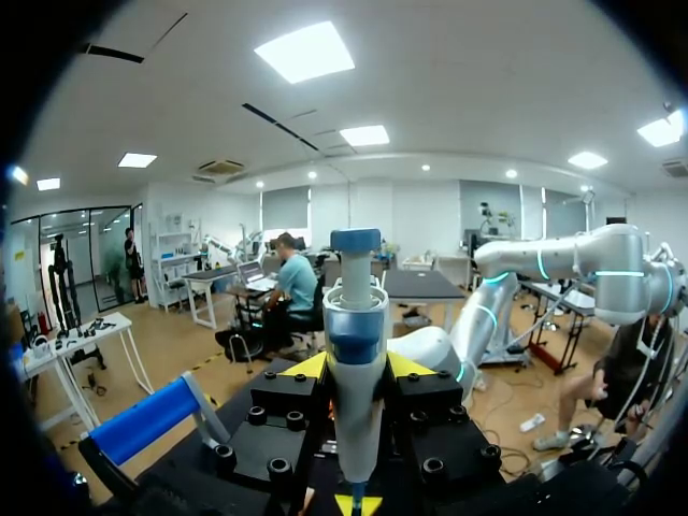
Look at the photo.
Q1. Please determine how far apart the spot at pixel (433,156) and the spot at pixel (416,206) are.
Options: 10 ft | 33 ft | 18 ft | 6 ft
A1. 6 ft

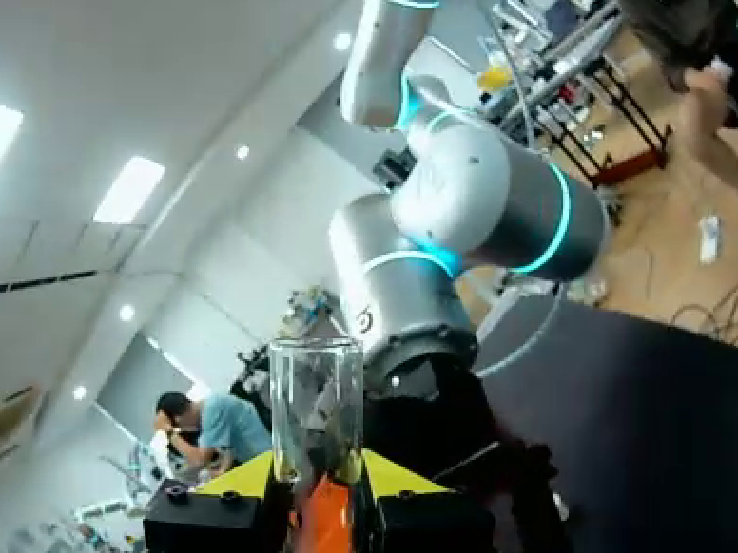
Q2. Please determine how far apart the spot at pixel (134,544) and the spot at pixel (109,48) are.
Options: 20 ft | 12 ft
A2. 12 ft

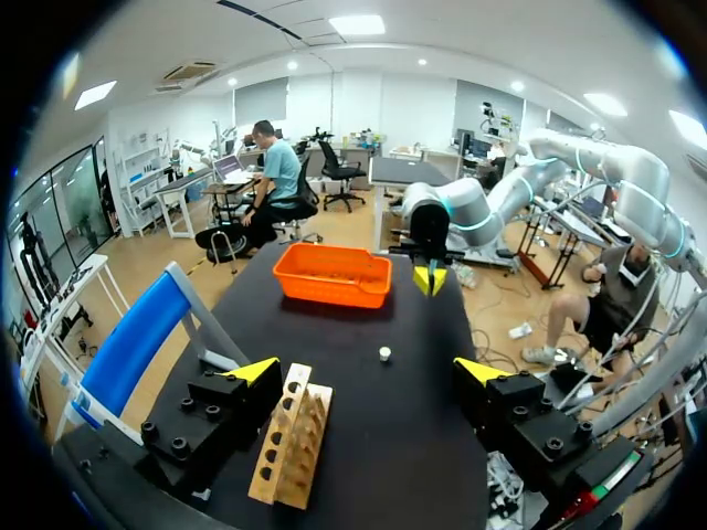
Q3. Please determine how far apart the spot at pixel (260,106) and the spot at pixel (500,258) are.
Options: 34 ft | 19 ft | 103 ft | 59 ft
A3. 19 ft

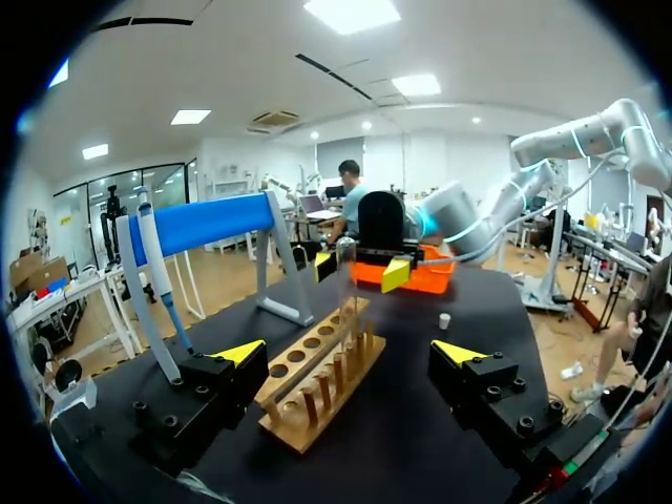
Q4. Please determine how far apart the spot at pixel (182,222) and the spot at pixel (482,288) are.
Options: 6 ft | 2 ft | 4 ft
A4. 2 ft

